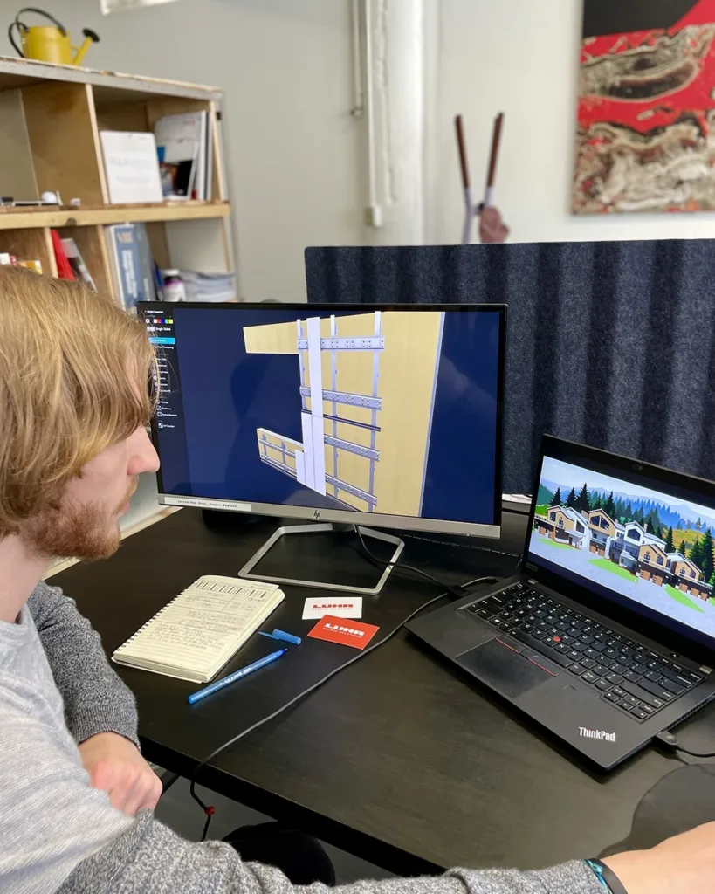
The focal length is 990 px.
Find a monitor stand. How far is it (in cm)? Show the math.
Location: (323, 584)
Edges: (250, 559), (400, 553)
Size in the image = sqrt((400 - 250)**2 + (559 - 553)**2) = 150 px
True size ~ 22.4 cm
Depth = focal length * true size / size in the image = 990 * 22.4 / 150 = 147.8 cm
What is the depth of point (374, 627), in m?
1.267
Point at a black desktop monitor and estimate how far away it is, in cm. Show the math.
Location: (334, 413)
Edges: (160, 395), (500, 429)
Size in the image = sqrt((500 - 160)**2 + (429 - 395)**2) = 342 px
True size ~ 47.6 cm
Depth = focal length * true size / size in the image = 990 * 47.6 / 342 = 137.8 cm
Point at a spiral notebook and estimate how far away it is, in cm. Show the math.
Location: (201, 629)
Edges: (117, 663), (279, 589)
Size in the image = sqrt((279 - 117)**2 + (663 - 589)**2) = 178 px
True size ~ 22.8 cm
Depth = focal length * true size / size in the image = 990 * 22.8 / 178 = 126.8 cm
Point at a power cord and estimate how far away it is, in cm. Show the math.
Location: (312, 688)
Edges: (189, 790), (497, 579)
Size in the image = sqrt((497 - 189)**2 + (790 - 579)**2) = 373 px
True size ~ 43.9 cm
Depth = focal length * true size / size in the image = 990 * 43.9 / 373 = 116.5 cm
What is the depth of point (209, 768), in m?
1.075
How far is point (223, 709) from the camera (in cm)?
114.8
